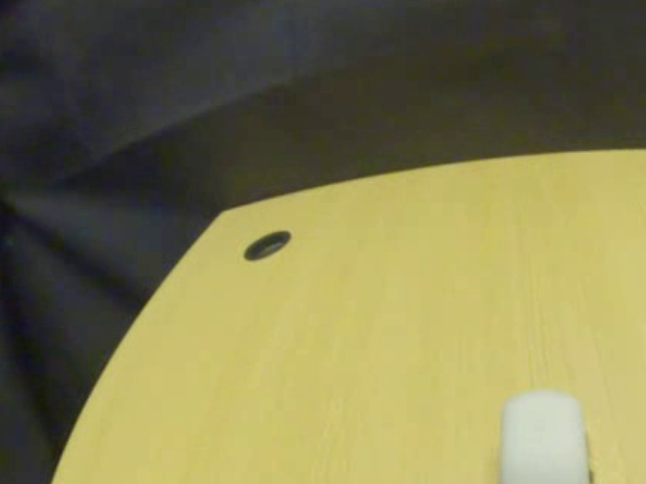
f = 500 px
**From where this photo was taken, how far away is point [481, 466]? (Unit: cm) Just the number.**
19.9

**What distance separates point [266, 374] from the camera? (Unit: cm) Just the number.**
32.7

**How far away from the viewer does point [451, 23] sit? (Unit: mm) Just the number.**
414

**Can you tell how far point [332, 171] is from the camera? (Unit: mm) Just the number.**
559

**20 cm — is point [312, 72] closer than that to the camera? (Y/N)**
N

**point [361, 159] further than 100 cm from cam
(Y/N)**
N

